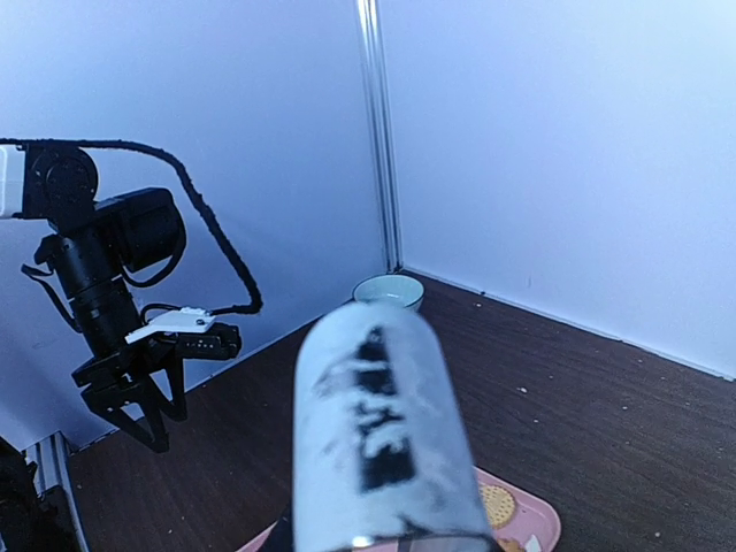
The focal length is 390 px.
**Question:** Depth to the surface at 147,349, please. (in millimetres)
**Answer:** 289 mm.

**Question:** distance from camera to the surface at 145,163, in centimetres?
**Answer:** 45.2 cm.

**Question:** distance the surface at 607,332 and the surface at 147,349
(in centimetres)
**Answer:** 62.0 cm.

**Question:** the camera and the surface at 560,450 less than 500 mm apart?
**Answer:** Yes.

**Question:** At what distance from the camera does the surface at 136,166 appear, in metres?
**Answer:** 0.444 m.

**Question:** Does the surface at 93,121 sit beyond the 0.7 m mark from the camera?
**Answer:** No.

